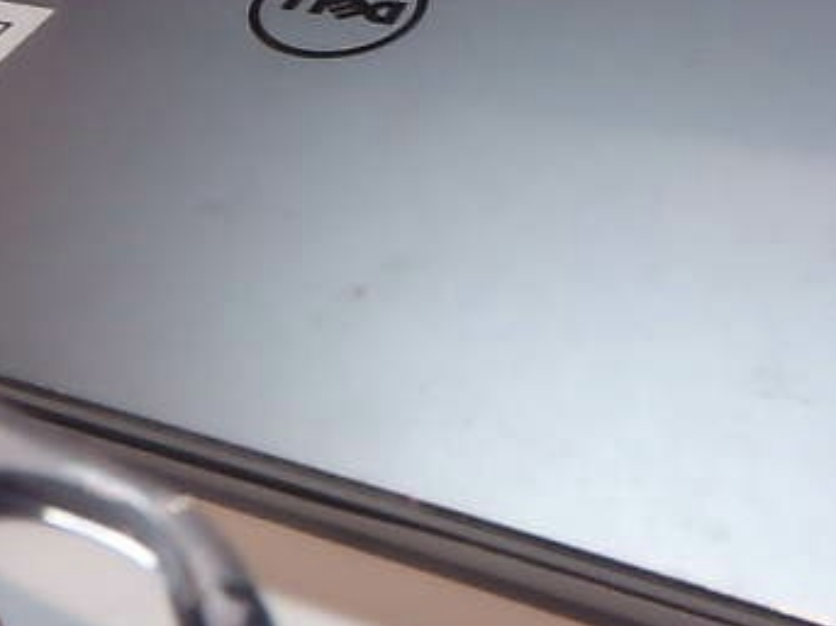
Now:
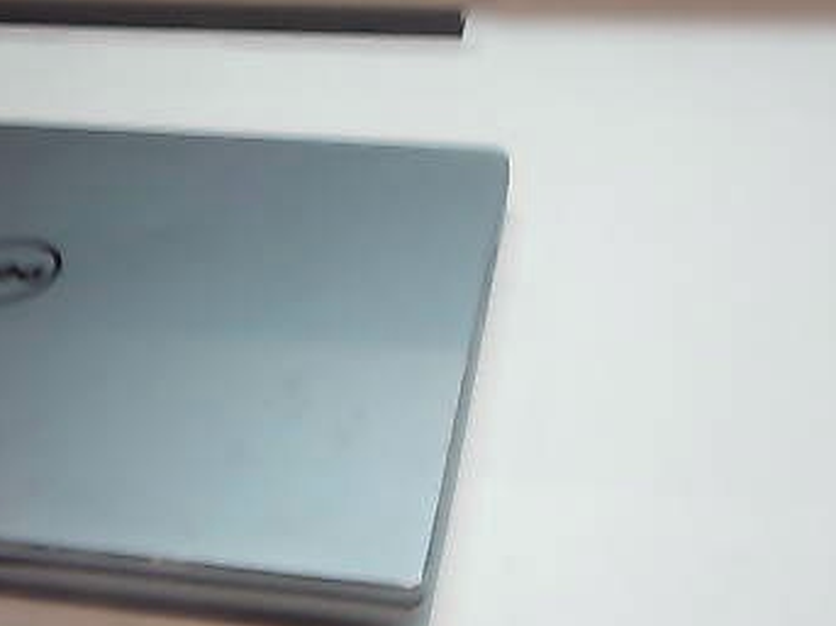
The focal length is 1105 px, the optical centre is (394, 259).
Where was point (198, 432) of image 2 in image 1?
[690, 322]
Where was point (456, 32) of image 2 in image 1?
out of view
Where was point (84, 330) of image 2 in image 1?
[472, 110]
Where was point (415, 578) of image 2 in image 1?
out of view
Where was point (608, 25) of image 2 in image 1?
out of view
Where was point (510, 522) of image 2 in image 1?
out of view
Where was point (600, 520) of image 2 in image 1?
out of view
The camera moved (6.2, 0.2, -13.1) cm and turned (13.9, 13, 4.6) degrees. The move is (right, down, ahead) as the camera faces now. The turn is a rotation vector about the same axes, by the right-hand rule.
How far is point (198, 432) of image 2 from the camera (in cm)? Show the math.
Same point in image 1: (690, 322)
Lens distortion: small
Corrected for the turn = (690, 322) rotated by (-13.9, -13, -4.6) degrees = (453, 579)
Disparity in x = 453 − 198 = 255 px
Pixels from centre = 453 − 394 = 59 px
Depth = (focal length × move right − pixels from centre × move ahead) ÷ disparity = (1105 × 6.2 − 59 × (-13.1)) ÷ 255 = (6851 − (-772.9)) ÷ 255 = 7623.9 ÷ 255 = 29.9 cm
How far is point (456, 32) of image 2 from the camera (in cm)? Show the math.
Same point in image 1: out of view, so can't triangulate
Depth ≈ 61.3 cm
